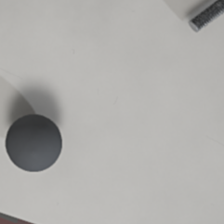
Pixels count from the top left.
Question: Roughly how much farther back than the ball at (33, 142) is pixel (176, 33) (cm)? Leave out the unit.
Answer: 4.0

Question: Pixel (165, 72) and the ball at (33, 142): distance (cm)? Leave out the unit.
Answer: 11.0

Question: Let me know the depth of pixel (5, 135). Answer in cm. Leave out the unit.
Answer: 27.7

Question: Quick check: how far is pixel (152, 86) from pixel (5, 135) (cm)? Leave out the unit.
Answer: 11.4

